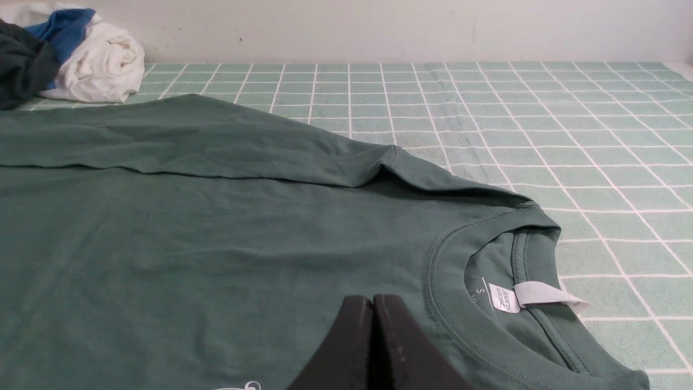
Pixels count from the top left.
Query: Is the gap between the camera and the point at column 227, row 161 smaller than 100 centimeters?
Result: yes
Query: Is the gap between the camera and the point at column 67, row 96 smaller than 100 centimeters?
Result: yes
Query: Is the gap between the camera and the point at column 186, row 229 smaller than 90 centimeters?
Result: yes
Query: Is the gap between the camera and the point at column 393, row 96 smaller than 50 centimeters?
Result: no
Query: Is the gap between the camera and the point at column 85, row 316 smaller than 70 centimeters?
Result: yes
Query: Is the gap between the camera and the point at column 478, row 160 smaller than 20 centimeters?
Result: no
